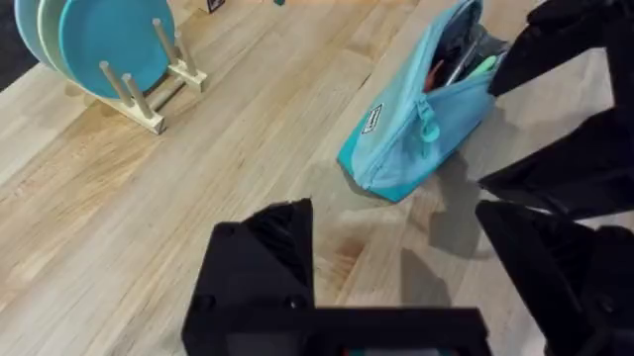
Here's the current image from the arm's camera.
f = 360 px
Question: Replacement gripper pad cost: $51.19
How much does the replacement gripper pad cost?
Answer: The replacement gripper pad costs $51.19.

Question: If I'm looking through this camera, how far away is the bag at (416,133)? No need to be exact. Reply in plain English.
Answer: Depth: 0.30 meters.

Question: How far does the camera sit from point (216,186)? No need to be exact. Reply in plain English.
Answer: Around 0.35 meters.

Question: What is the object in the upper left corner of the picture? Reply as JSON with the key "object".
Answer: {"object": "wooden rack holding plates"}

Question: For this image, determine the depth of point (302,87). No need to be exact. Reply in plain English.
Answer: 0.41 meters from the camera.

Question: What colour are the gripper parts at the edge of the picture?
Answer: Black

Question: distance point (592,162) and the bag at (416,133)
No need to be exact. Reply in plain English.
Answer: Close to 0.13 meters.

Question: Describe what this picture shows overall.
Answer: A light wooden surface is seen from above, with an open zippered pouch holding some pens or similar items, and a wooden rack holding plates in the upper left. Black gripper parts are visible along the bottom and right side.

